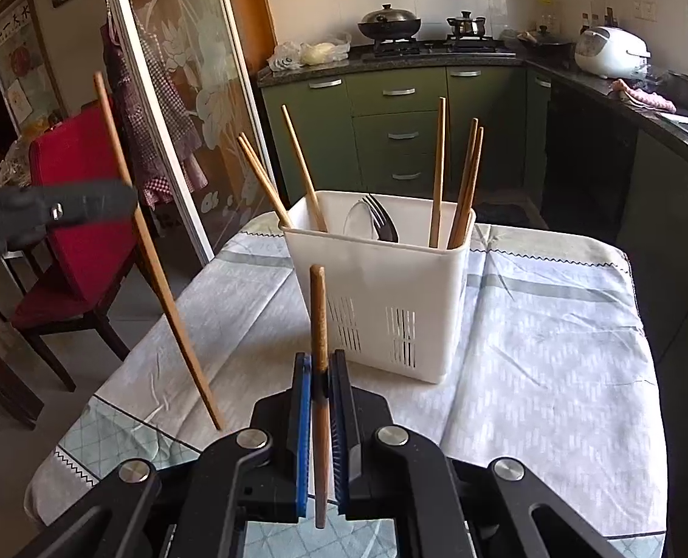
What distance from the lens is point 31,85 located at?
79.93 inches

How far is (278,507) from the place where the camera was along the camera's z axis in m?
0.066

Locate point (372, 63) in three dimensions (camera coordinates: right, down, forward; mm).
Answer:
(148, -978, 1501)

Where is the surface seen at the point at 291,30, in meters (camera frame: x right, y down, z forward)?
(-0.278, -1.454, 1.821)

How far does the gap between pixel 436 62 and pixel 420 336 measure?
158.0 centimetres

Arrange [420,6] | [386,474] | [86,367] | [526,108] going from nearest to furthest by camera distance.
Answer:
[386,474] < [86,367] < [526,108] < [420,6]

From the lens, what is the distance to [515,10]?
1.608m

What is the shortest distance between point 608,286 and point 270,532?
0.455 meters

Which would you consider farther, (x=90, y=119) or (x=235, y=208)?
(x=235, y=208)

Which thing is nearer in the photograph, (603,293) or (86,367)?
(603,293)

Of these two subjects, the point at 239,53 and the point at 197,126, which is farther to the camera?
the point at 239,53

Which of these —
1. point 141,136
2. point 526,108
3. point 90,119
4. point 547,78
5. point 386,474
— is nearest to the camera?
point 386,474

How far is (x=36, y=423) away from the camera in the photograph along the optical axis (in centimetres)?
112.0

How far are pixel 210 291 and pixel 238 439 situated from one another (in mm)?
446

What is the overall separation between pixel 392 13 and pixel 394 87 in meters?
0.417

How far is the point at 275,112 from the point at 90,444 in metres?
1.672

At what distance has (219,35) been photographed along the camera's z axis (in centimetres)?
122.6

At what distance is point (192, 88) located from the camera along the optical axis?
3.378 ft

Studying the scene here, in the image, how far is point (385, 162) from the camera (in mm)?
1812

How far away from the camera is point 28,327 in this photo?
98.3cm

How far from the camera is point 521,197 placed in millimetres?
1813

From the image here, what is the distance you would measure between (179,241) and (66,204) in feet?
6.931

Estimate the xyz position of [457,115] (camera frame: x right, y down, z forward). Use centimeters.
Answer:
(55.1, -77.3, 160.6)
